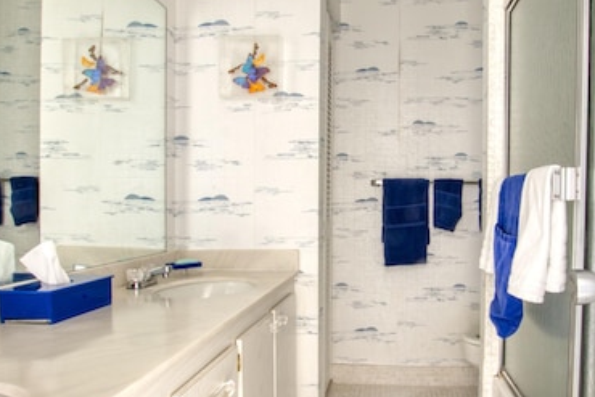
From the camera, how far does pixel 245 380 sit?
53.8 inches

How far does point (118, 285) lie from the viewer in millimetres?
1709

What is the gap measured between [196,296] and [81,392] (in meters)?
1.13

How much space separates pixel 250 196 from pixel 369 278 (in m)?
1.04

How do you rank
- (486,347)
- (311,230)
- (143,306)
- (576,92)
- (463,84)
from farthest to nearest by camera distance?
(463,84)
(311,230)
(486,347)
(143,306)
(576,92)

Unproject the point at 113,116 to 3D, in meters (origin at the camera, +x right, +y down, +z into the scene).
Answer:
(-0.65, -0.30, 1.76)

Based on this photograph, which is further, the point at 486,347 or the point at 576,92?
the point at 486,347

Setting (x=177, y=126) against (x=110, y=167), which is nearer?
(x=110, y=167)

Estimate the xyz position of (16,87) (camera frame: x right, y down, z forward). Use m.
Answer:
(-0.70, -0.28, 1.29)

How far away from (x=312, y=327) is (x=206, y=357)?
105 cm

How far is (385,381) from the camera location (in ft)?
8.71

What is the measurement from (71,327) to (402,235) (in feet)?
6.13

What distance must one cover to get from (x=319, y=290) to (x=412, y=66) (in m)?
1.56

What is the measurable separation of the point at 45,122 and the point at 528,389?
1.70 meters

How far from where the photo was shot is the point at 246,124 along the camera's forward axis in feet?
7.06

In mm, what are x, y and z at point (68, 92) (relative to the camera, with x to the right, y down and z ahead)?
(-678, -322, 1503)

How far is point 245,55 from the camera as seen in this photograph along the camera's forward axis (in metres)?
2.14

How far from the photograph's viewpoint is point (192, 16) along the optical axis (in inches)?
87.0

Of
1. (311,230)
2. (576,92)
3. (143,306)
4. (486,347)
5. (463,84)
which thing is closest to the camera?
(576,92)

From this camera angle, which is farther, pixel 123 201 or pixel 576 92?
pixel 123 201

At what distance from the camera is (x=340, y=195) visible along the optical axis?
278 centimetres

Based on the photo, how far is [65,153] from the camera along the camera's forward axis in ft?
4.87

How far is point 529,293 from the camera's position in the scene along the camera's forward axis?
96 centimetres
